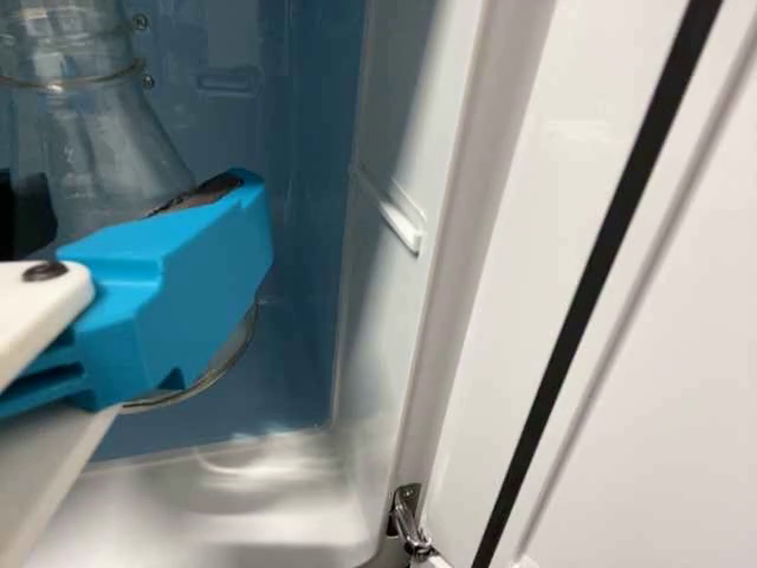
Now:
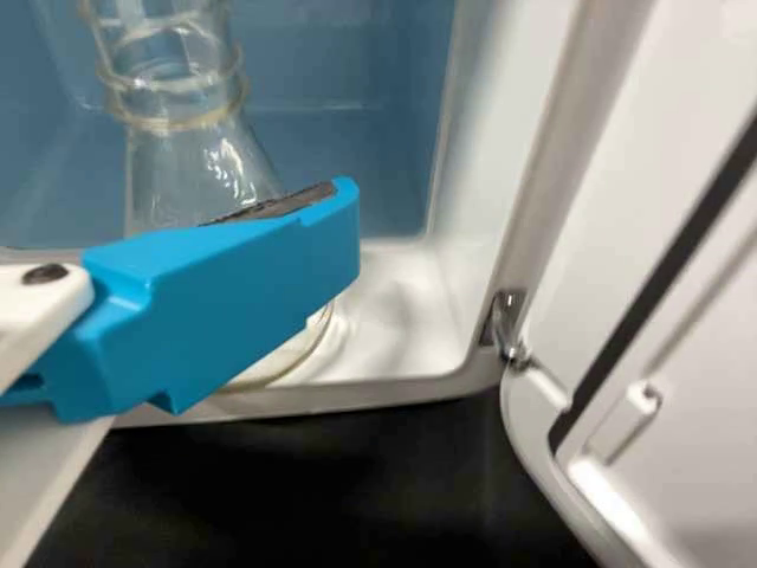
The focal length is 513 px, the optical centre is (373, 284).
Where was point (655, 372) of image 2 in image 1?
[524, 552]
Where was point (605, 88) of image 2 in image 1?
[450, 345]
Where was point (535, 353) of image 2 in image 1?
[433, 540]
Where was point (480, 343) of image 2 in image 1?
[387, 534]
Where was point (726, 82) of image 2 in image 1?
[520, 358]
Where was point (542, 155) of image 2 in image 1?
[415, 387]
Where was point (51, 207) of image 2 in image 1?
out of view
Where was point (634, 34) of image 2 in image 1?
[462, 316]
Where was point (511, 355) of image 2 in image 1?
[414, 545]
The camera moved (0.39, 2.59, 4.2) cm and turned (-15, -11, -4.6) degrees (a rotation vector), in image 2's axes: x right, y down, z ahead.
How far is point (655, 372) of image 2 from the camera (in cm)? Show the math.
Match in image 1: (524, 552)
Lens distortion: small
Without the rotation = (524, 552) rotated by (15, 11, 4.6) degrees = (601, 425)
Shift in x = 601 - 655 = -54 px
Pixels from centre = 601 - 373 = 228 px
Depth = (focal length * move right - pixels from centre * move ahead) / shift = (513 * 0.39 - 228 * 4.2) / (-54) = (200.07 - 957.6) / (-54) = -757.53 / (-54) = 14.0 cm
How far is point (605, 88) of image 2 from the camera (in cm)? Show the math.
Match in image 1: (450, 345)
Lens distortion: small
Without the rotation = (450, 345) rotated by (15, 11, 4.6) degrees = (556, 220)
Shift in y = 220 - 88 = 132 px
Pixels from centre = 220 - 284 = -64 px
Depth = (focal length * move down - pixels from centre * move ahead) / shift = (513 * 2.59 - (-64) * 4.2) / 132 = (1328.67 - (-268.8)) / 132 = 1597.47 / 132 = 12.1 cm
